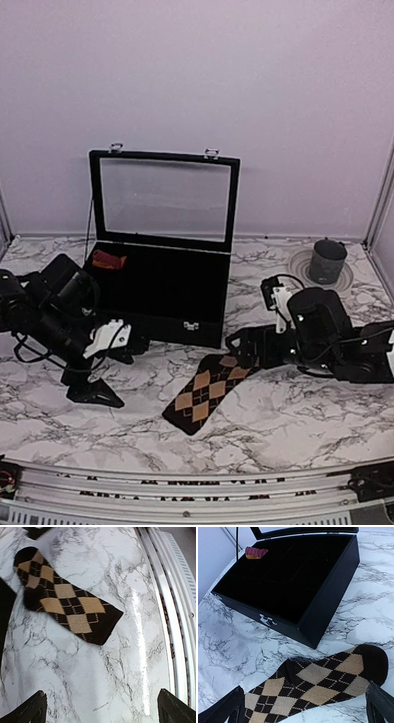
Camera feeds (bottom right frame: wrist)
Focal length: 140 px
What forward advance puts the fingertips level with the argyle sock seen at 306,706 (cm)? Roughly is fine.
5 cm
